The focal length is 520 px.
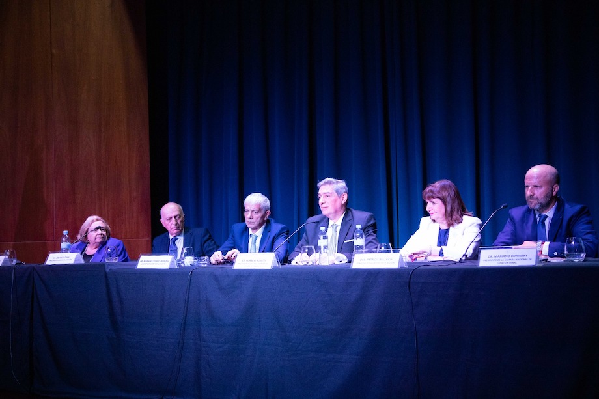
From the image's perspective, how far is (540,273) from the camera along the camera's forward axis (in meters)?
2.05

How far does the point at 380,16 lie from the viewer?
16.3 feet

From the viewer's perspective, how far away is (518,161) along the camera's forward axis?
4.50 meters

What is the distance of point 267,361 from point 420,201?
2816 millimetres

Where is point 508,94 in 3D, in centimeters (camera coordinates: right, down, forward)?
(181, -91, 452)

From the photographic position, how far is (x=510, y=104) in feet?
14.8

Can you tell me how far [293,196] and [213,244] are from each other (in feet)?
4.51

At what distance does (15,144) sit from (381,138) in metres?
3.21

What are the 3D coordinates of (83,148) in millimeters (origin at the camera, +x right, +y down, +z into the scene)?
(-1984, -471, 4777)

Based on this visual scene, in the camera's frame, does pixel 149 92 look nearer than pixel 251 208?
No

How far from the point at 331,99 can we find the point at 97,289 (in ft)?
10.1

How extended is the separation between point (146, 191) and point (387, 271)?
146 inches

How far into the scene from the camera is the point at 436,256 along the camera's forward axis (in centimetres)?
312

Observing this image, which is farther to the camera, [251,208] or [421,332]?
[251,208]

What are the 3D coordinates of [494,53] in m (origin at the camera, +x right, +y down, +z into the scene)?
(1.73, -1.29, 4.61)

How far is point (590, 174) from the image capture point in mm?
4281

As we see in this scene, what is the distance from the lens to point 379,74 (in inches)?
194

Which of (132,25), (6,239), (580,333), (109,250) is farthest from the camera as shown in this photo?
(132,25)

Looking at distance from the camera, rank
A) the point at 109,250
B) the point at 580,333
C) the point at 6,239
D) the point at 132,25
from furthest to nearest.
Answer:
1. the point at 132,25
2. the point at 6,239
3. the point at 109,250
4. the point at 580,333

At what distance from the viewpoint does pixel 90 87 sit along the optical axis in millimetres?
4840

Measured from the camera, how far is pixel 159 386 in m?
2.59

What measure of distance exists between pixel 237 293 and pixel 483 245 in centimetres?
280

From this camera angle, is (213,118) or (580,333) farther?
(213,118)
